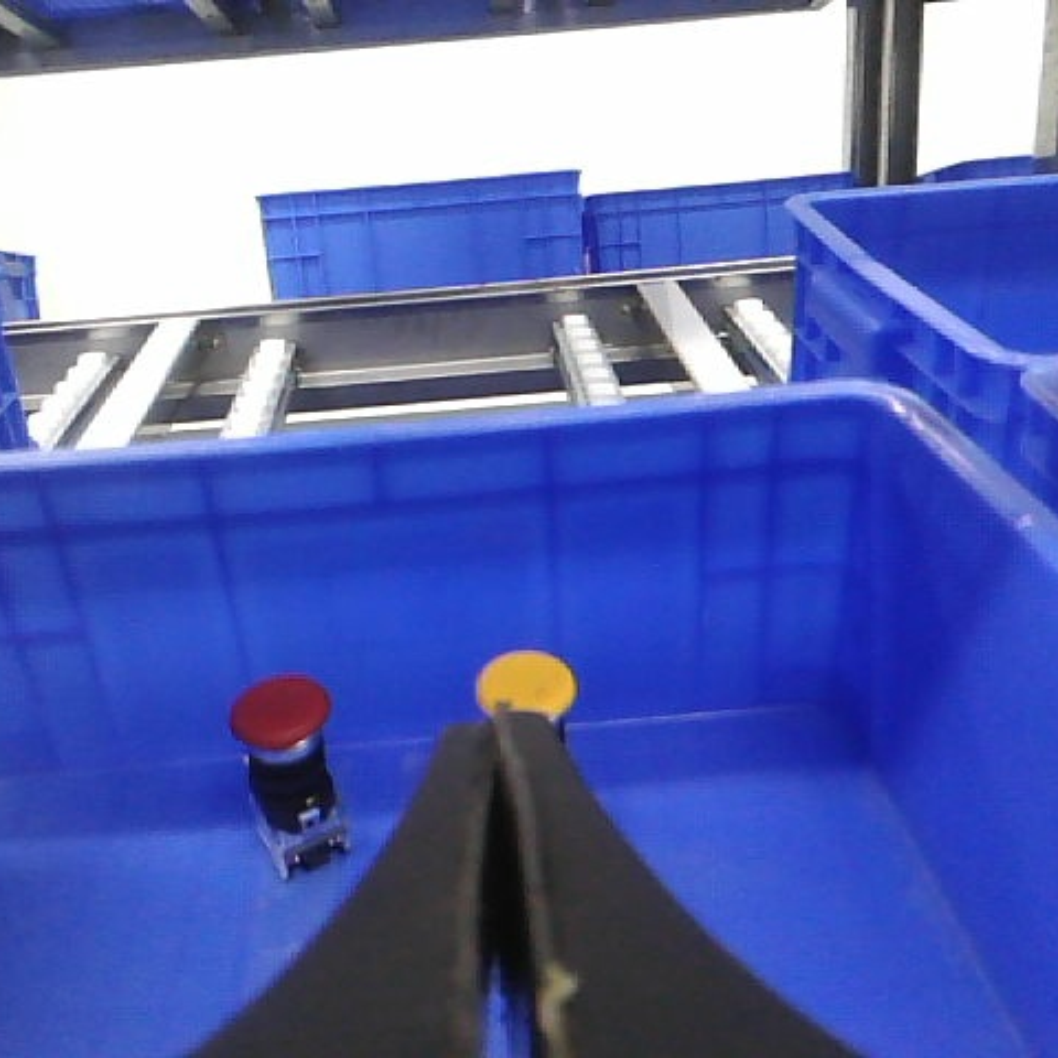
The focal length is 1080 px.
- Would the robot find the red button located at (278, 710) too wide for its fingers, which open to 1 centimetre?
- Yes
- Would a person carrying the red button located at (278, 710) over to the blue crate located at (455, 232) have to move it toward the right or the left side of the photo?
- Right
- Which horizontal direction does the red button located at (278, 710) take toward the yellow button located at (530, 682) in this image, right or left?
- Right
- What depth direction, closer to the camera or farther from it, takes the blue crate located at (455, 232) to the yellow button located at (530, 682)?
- Closer
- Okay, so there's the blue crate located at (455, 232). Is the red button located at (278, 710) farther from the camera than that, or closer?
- Closer
